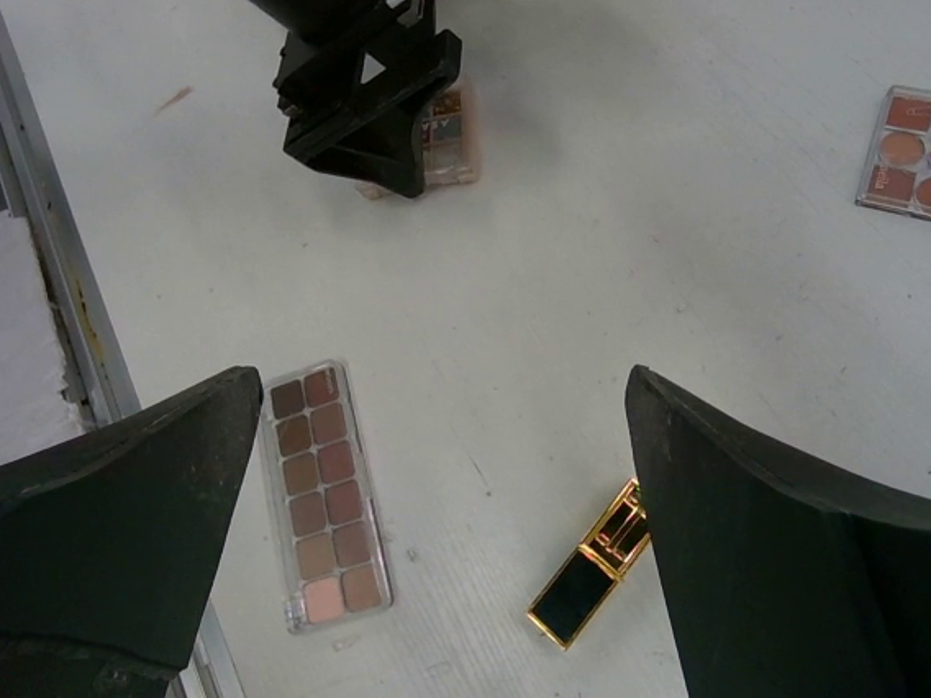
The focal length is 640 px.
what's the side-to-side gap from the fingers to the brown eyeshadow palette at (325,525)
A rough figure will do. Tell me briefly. Looks like 0.07 metres left.
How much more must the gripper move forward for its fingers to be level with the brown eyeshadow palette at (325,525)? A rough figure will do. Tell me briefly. It's 0.04 metres.
